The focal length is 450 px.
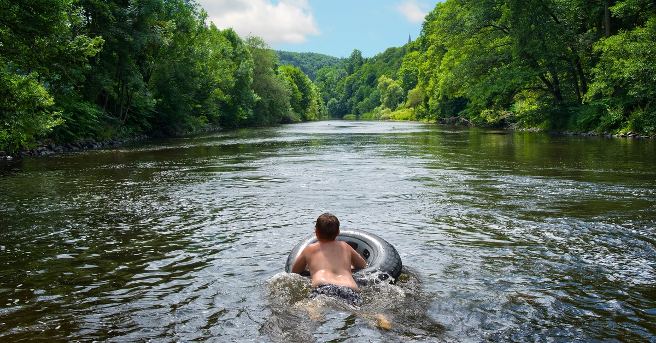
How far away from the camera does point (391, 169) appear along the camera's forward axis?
579 inches

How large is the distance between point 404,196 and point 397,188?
0.99 meters

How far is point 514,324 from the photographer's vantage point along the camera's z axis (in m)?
4.05

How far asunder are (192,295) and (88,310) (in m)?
0.99

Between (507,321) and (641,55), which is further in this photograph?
(641,55)

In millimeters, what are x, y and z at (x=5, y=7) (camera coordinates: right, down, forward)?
(-8613, -4376, 11984)

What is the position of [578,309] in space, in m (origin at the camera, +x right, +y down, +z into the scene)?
(2.40, 1.33, 4.30)

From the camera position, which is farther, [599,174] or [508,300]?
[599,174]

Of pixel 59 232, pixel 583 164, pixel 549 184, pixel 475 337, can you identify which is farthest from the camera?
pixel 583 164

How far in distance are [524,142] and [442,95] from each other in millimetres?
37307

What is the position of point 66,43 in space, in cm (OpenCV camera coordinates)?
(-788, -384, 1350)

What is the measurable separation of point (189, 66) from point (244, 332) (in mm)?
35203

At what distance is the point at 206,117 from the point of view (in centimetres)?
4972

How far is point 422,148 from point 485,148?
295 cm

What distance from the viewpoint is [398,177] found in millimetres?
13109

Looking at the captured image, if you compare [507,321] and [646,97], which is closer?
[507,321]

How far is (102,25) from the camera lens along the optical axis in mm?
26438

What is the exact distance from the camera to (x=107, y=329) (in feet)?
13.2

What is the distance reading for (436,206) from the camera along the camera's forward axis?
9.23m

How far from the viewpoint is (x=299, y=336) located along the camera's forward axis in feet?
12.5

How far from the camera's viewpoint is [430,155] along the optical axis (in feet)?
61.3

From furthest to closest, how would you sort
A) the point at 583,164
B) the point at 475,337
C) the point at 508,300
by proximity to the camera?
the point at 583,164 > the point at 508,300 > the point at 475,337

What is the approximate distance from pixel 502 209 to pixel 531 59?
26.2 m
